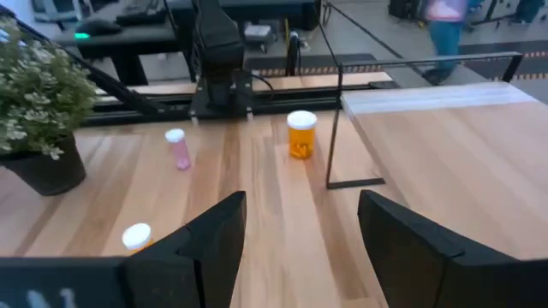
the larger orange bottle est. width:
0.040 meters
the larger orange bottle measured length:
0.077 meters
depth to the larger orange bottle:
0.426 meters
